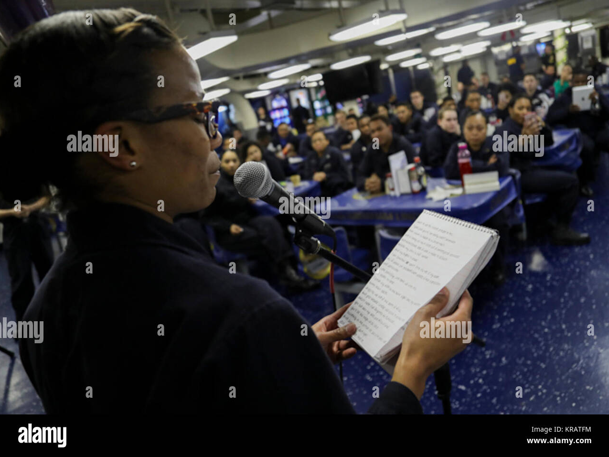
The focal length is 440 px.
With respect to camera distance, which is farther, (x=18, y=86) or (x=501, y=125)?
(x=501, y=125)

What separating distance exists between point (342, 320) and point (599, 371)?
206cm

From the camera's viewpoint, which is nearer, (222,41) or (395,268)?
(395,268)

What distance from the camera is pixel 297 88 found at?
17548 mm

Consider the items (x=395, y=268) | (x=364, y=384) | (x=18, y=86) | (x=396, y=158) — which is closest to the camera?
(x=18, y=86)

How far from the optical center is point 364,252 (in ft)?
11.6

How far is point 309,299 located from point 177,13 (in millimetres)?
4841

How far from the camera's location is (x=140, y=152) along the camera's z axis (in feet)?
2.20

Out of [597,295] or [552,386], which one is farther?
[597,295]

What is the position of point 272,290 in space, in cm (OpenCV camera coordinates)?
(-4, 9, 60)

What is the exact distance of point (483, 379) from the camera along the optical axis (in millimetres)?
2507

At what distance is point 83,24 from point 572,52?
10131 mm

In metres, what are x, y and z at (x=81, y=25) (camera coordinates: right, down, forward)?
(-0.32, -0.29, 0.63)

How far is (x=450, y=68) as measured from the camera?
61.0 ft

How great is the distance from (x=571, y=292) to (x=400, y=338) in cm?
288

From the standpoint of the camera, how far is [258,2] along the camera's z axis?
20.6ft

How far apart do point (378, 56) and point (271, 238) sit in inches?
465

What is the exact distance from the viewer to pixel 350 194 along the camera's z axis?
417 cm

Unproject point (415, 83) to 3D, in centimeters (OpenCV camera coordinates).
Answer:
(408, -532, 1603)

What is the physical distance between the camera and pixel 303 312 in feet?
12.4

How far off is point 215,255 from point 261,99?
1491cm

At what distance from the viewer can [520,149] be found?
13.9 ft

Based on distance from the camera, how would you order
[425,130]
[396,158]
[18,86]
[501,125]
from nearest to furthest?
[18,86], [396,158], [501,125], [425,130]
